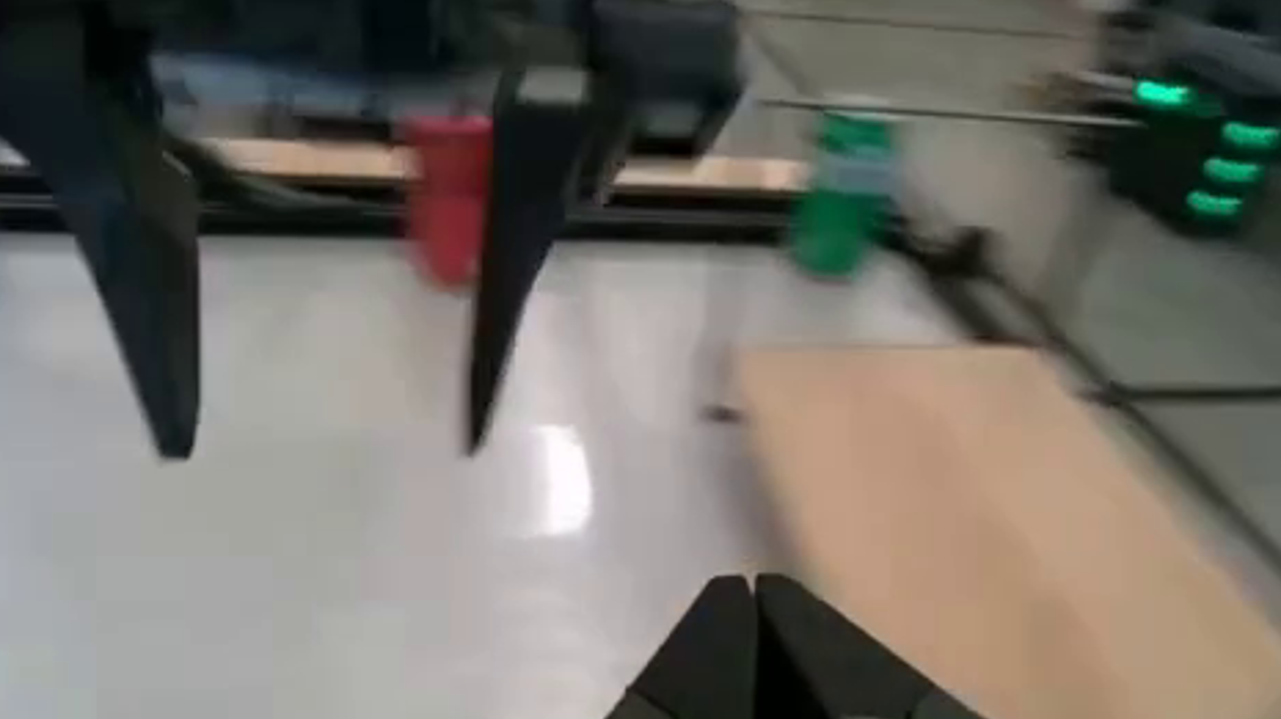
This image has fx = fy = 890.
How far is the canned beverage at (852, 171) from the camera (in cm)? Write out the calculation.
True size: about 12.1 cm
Endpoints: (826, 274), (869, 106)
Apparent size = sqrt((869 - 826)^2 + (274 - 106)^2) = 173 px
Depth = focal length * true size / apparent size = 890 * 12.1 / 173 = 62.2 cm
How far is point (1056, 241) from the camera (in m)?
2.93
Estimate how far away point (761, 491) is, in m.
0.48
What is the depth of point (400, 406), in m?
0.51
